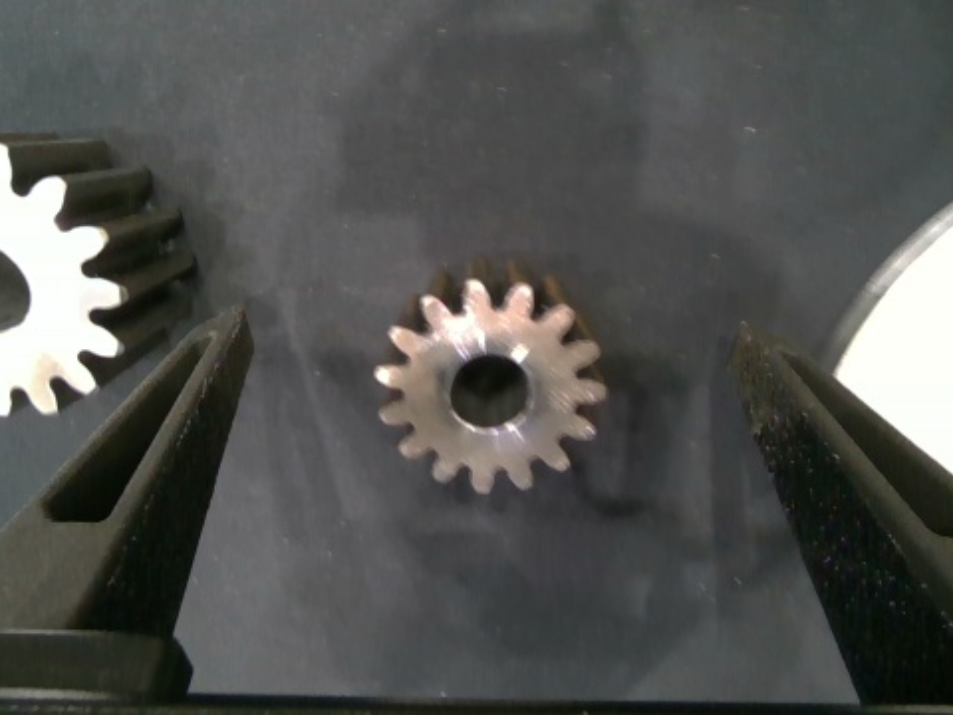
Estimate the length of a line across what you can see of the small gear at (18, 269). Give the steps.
True span ≈ 4.5 cm
Edges: (15, 135), (22, 390)
Span in pixels = √((22 - 15)² + (390 - 135)²) = 255 px
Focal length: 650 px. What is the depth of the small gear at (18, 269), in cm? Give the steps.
Distance from the camera = focal length · true span / span in pixels = 650 · 4.5 / 255 = 11.5 cm
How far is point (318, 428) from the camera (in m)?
0.153
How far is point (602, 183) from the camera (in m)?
0.130
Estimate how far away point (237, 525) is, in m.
0.164
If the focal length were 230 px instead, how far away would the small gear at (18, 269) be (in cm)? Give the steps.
Distance from the camera = focal length · true span / span in pixels = 230 · 4.5 / 255 = 4.1 cm
